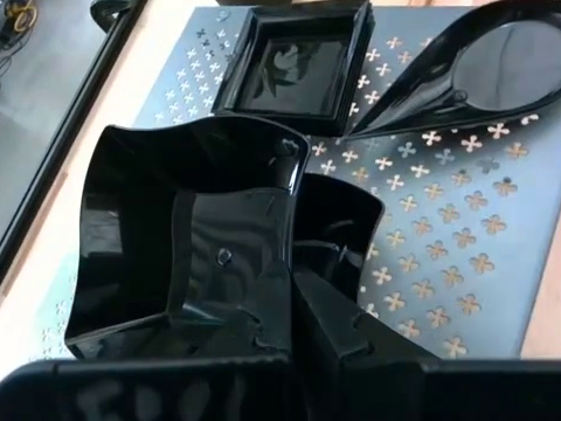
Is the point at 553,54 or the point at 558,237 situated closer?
the point at 553,54

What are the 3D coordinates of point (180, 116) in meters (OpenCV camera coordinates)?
(-0.063, -0.059, 0.236)

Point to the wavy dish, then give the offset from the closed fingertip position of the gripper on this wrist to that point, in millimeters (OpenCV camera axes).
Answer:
[284, 281], offset (-3, -3, -19)

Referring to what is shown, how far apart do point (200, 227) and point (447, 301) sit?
0.105 meters

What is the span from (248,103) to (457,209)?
0.109 m

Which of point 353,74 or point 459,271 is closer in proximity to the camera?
point 459,271

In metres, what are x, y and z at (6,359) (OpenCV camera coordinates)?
(-0.331, 0.180, 0.432)

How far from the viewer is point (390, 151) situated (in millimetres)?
172

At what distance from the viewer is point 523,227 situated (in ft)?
0.470

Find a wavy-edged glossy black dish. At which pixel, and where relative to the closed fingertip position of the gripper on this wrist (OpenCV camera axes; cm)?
[174, 234], offset (-5.3, -0.9, 6.4)

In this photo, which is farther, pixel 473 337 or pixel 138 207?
pixel 138 207

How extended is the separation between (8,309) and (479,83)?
21.90 inches

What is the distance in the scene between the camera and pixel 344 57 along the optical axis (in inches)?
7.15

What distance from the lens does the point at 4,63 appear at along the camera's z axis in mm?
2473

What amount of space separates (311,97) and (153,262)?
105 millimetres

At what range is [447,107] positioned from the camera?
160 mm

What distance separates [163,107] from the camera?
0.246 meters

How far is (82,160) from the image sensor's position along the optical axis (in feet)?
1.734

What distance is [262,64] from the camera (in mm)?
202
